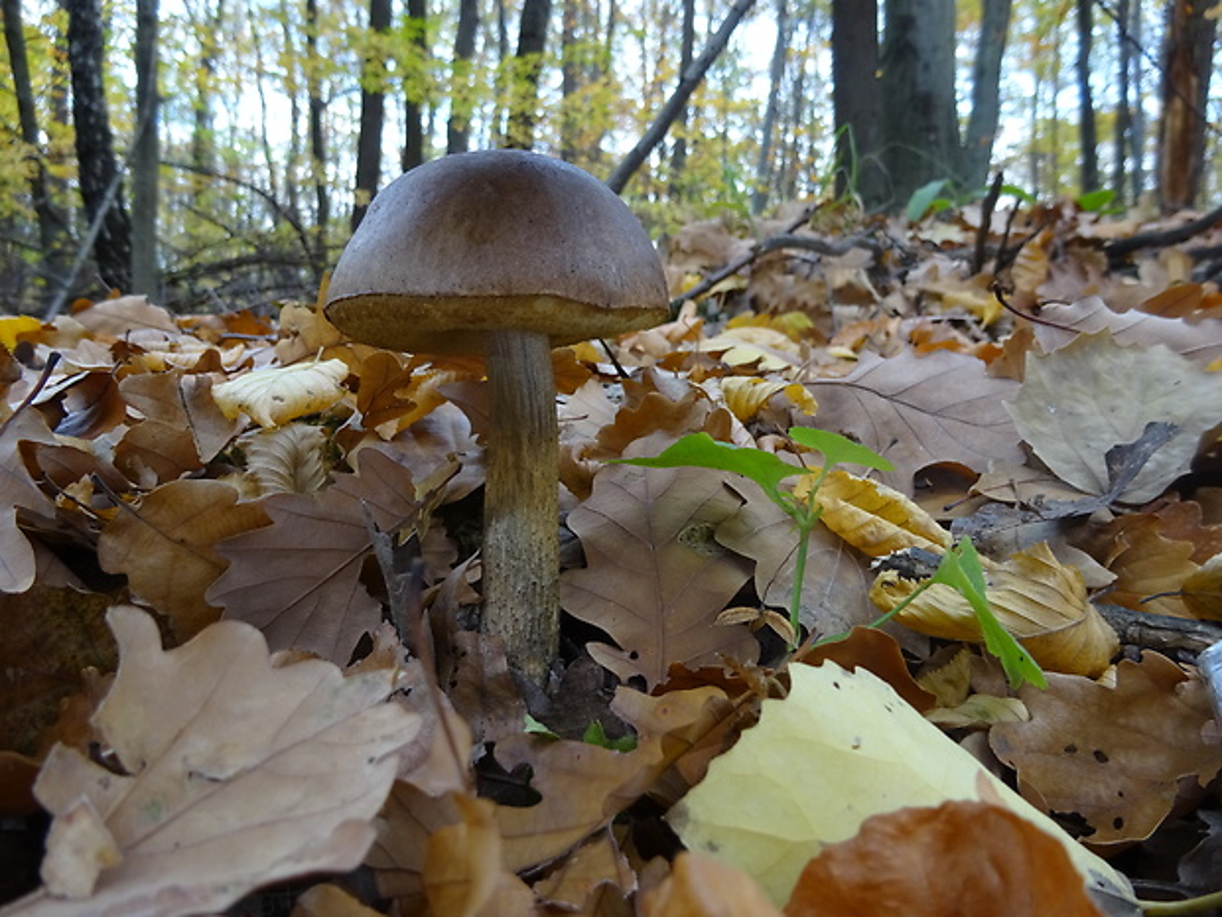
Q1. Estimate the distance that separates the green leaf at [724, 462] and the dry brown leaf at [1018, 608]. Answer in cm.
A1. Around 7.4 centimeters.

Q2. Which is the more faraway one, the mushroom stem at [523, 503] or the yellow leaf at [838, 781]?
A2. The mushroom stem, it's more distant.

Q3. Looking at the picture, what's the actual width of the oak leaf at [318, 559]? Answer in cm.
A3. Just about 5.2 centimeters.

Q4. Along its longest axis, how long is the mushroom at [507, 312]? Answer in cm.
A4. It's 11.9 centimeters long.

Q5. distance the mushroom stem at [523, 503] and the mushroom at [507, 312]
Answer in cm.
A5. I'd say 5.8 centimeters.

